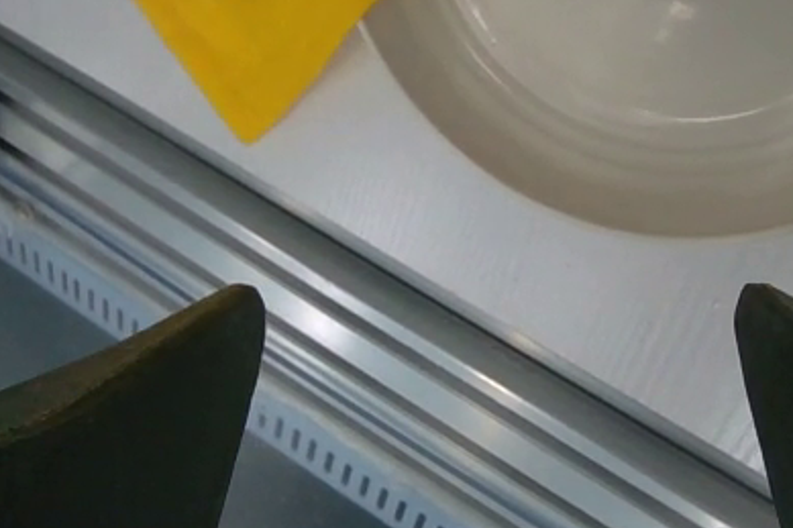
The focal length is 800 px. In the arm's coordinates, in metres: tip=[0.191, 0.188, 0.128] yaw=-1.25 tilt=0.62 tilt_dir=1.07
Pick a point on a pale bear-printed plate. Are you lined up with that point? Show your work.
Pale bear-printed plate: pixel (781, 1)
Going straight down, the gripper lands at: (670, 111)
Offset right in the image ≈ 0.028 m
Offset up in the image ≈ 0.038 m
Image right, in the arm's axes = (cos(yaw), sin(yaw)) = (cos(-1.25), sin(-1.25)) = (0.315, -0.949)
Image up, in the arm's axes = (-sin(yaw), cos(yaw)) = (0.949, 0.315)
Move = offset right × image right + offset up × image up = 0.028 × (0.315, -0.949) + 0.038 × (0.949, 0.315) = (0.045, -0.015) m
Goal = tip + move = (0.191, 0.188) + (0.045, -0.015) = (0.236, 0.173) m
Distance to move = √(0.045² + (-0.015)²) = 0.047 m
Lined up (within 0.02 m)? 0.047 ≥ 0.02, so no
